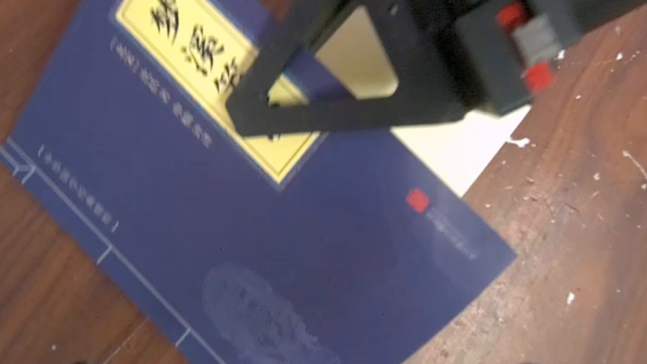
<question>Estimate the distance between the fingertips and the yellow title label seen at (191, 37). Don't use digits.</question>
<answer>eleven centimetres</answer>
